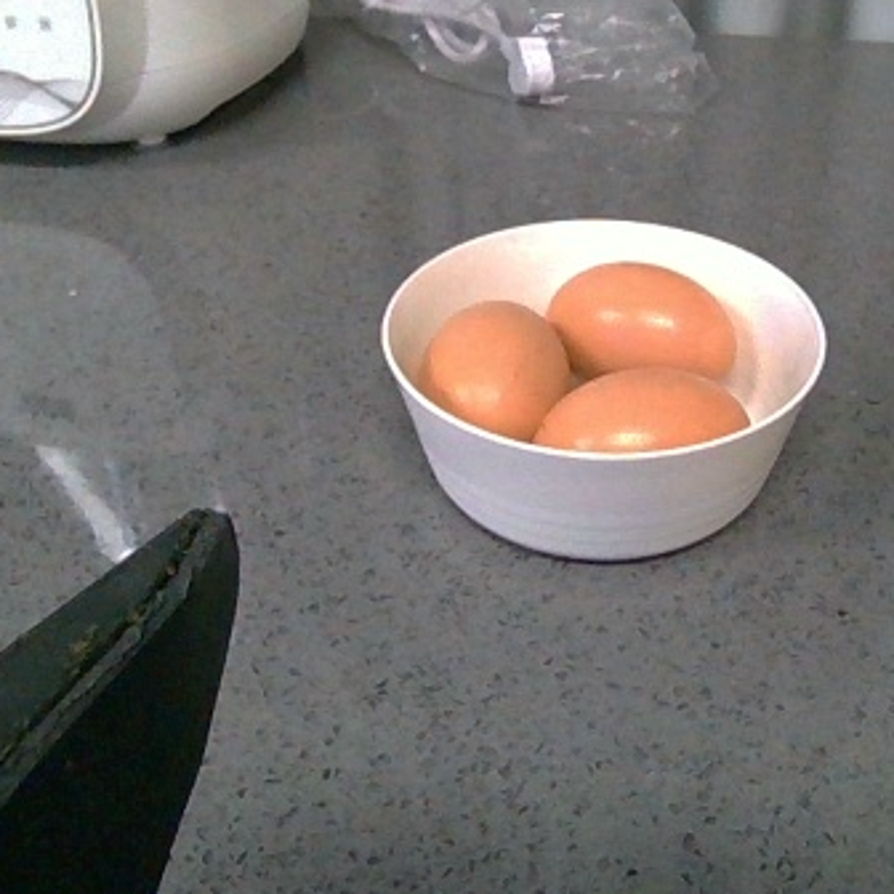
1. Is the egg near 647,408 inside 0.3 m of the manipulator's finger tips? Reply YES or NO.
YES
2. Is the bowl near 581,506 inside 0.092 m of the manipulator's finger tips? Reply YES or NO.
NO
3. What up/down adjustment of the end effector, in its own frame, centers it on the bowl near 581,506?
down: 0.097 m
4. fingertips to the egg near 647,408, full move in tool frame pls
right: 0.012 m, then down: 0.080 m, then forward: 0.135 m
